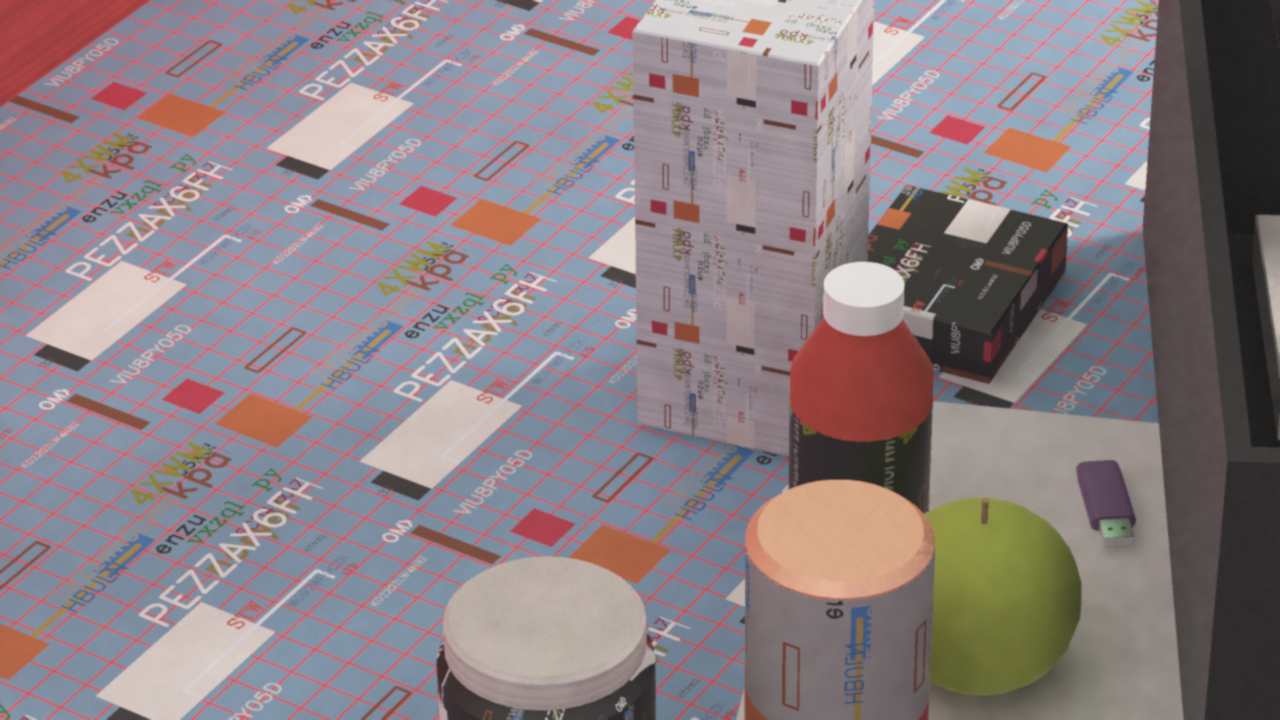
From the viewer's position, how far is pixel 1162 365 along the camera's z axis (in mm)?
1681

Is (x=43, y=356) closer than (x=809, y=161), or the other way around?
(x=809, y=161)

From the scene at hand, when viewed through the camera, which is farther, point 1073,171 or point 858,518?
point 1073,171

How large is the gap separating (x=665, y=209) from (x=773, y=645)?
25.1cm

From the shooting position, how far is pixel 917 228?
1768 mm

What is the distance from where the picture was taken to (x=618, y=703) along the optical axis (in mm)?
1418

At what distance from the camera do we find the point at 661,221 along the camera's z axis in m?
1.634

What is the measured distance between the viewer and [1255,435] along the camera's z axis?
168.1cm

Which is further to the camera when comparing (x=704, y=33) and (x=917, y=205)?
(x=917, y=205)

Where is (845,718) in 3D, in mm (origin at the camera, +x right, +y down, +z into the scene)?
(72, 125, 1445)

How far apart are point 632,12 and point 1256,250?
0.361 metres

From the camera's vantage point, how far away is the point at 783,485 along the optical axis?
1.664 metres

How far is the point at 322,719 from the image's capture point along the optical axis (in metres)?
1.549

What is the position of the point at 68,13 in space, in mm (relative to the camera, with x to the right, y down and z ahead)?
(-266, -162, 1930)

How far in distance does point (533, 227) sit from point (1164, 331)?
301mm

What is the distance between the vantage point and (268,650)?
1.582 metres

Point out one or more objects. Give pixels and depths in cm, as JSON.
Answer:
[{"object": "jar", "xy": [546, 646], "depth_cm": 141.5}, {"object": "plug", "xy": [1107, 501], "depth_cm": 163.9}]

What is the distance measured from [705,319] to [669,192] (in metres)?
0.059
